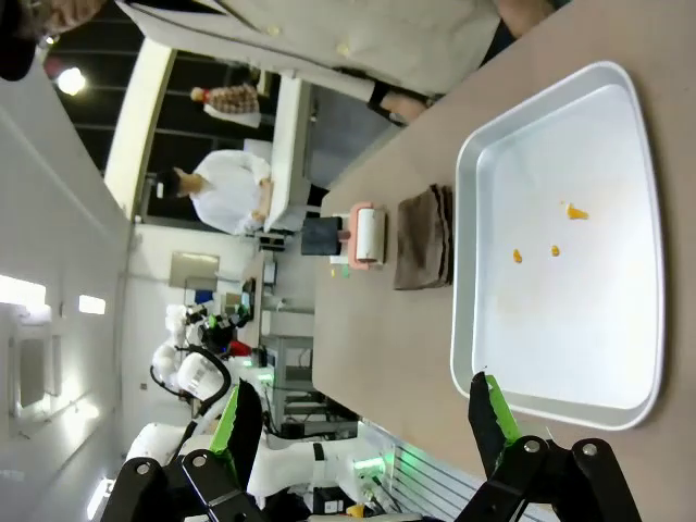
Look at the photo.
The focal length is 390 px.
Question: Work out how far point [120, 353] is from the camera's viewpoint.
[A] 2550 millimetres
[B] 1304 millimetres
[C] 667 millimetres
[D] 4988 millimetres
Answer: [D]

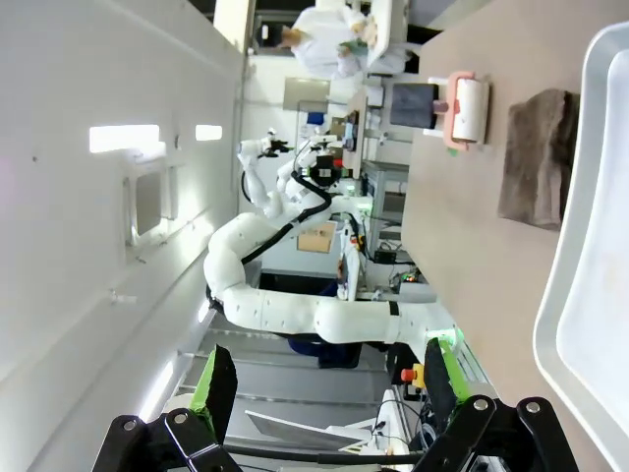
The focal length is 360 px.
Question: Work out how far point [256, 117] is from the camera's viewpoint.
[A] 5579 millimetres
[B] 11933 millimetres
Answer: [A]

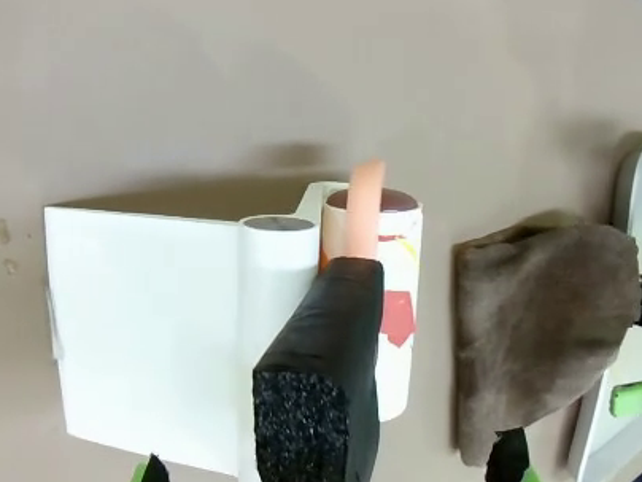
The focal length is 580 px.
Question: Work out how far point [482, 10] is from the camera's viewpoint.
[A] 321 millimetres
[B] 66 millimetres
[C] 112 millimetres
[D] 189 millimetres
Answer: [A]

